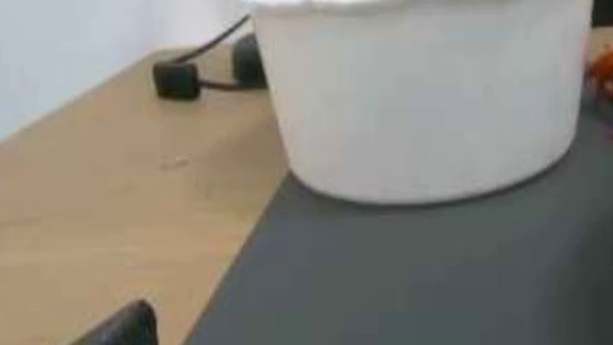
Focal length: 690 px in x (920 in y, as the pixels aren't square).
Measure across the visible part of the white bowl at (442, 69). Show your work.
True size ~ 18.3 cm
Edge pixels: (270, 90), (584, 53)
Apparent size = sqrt((584 - 270)**2 + (90 - 53)**2) = 316 px
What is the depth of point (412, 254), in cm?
34.5
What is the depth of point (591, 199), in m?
0.372
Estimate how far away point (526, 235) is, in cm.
34.7
